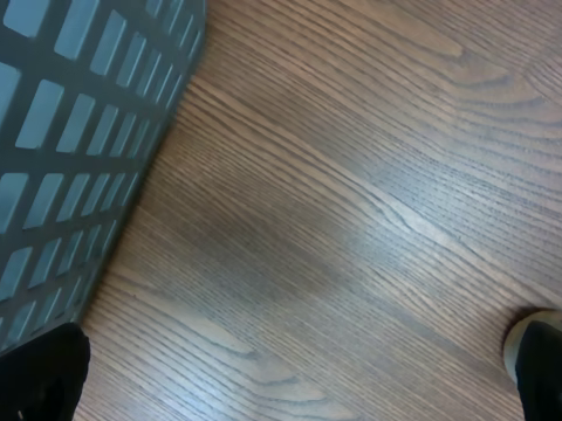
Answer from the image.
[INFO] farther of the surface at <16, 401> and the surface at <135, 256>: the surface at <135, 256>
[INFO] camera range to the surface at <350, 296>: 11.7 in
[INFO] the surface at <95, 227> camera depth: 9.2 in
